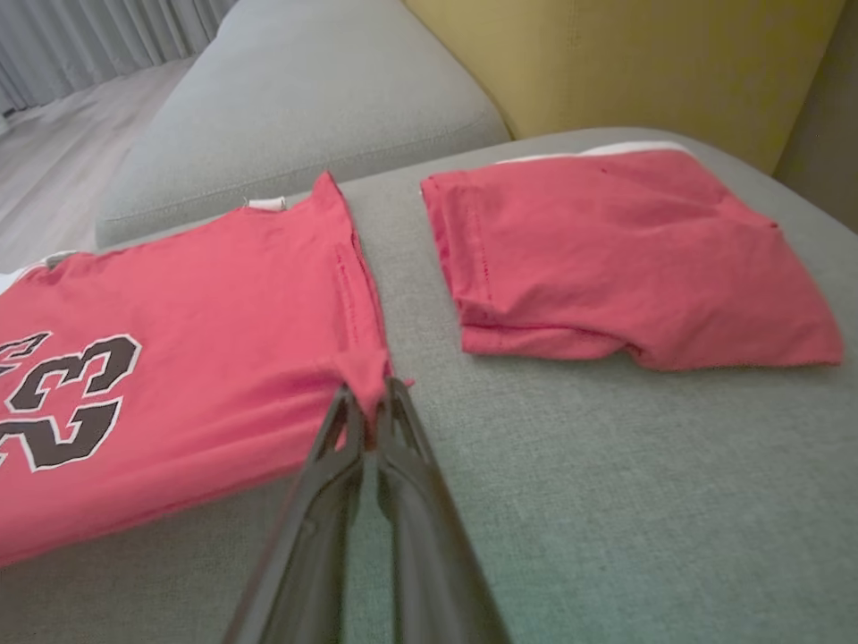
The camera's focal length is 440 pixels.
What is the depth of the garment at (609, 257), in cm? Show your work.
True size ≈ 15.2 cm
Endpoints: (441, 265), (792, 250)
Size in the image = √((792 - 441)² + (265 - 250)²) = 351 px
Distance from the camera = focal length × true size / size in the image = 440 × 15.2 / 351 = 19.1 cm
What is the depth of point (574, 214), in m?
0.198
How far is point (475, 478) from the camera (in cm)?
17.3
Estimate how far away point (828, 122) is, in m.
0.440
